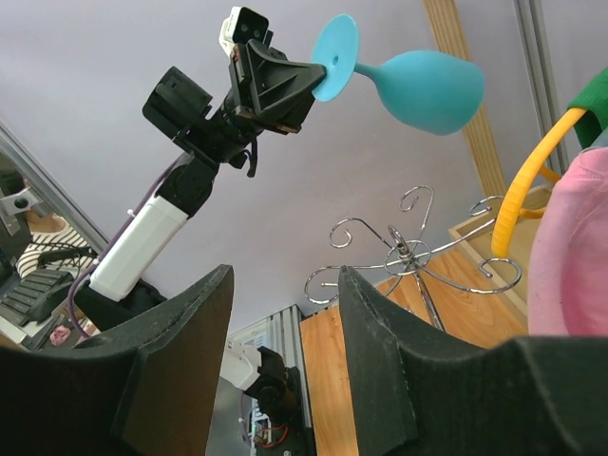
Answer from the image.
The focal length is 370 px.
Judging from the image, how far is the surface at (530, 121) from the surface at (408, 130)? Around 0.277 meters.
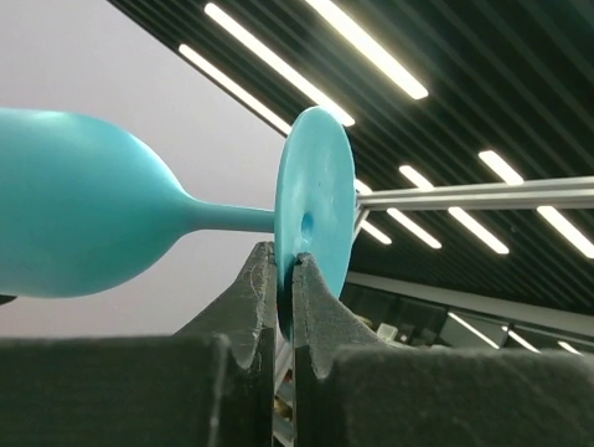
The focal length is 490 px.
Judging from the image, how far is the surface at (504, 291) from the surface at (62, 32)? Around 4.123 meters.
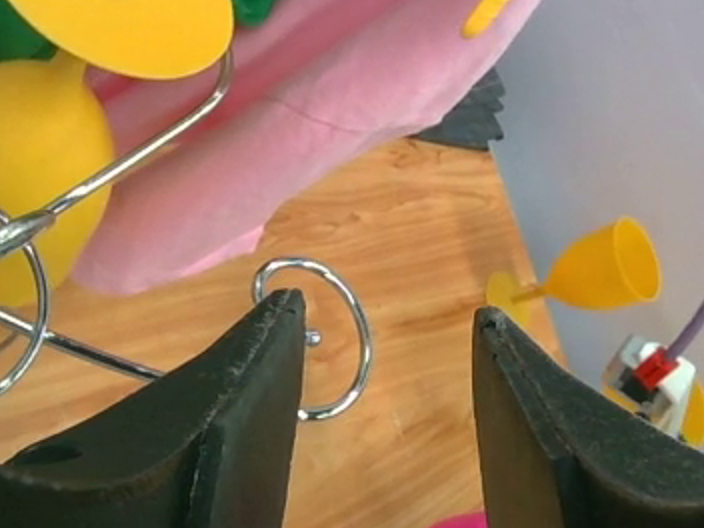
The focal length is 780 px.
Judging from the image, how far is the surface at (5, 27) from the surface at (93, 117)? Around 0.085 meters.
